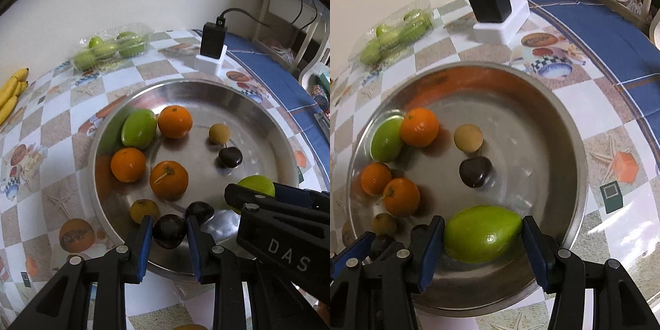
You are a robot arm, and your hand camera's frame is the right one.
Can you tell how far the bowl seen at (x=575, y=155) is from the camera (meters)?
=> 0.108 meters
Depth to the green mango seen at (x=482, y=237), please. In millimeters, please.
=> 99 millimeters
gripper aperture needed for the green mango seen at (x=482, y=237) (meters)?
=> 0.048 meters
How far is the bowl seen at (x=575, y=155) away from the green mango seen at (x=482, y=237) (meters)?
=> 0.081 meters
